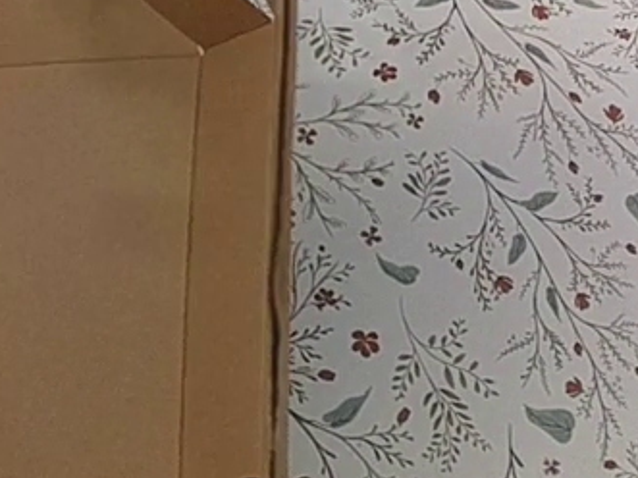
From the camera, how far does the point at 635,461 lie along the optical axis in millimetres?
350

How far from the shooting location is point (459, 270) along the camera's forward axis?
0.400 m

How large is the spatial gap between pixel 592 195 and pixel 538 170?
4.2cm

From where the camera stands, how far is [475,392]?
1.208 feet

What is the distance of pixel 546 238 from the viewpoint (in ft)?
1.344

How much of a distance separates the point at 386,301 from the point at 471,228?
2.91 inches

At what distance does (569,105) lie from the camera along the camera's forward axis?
0.454 m

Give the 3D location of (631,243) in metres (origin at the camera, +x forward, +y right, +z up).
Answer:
(0.409, 0.209, -0.007)

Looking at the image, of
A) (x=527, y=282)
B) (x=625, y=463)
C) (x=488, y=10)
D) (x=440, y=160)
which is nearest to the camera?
(x=625, y=463)

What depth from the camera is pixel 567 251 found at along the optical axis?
1.331 ft

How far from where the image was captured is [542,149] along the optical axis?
0.438m

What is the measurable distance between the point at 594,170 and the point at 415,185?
13.2cm

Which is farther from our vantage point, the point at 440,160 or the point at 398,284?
the point at 440,160

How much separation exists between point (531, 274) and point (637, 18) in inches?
10.52

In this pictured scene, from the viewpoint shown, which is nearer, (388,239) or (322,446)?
(322,446)

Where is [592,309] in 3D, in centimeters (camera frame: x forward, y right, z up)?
(39.0, 17.2, -4.7)

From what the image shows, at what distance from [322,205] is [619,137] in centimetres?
22.6

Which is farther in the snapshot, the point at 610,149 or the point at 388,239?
the point at 610,149

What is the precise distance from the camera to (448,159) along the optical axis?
432 mm

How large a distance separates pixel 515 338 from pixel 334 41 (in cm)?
25.0

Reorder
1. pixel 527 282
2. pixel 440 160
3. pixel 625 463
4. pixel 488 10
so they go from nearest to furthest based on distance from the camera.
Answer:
pixel 625 463 < pixel 527 282 < pixel 440 160 < pixel 488 10

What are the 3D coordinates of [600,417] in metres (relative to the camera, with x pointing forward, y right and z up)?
(0.362, 0.168, -0.109)

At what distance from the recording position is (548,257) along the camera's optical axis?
40.4cm
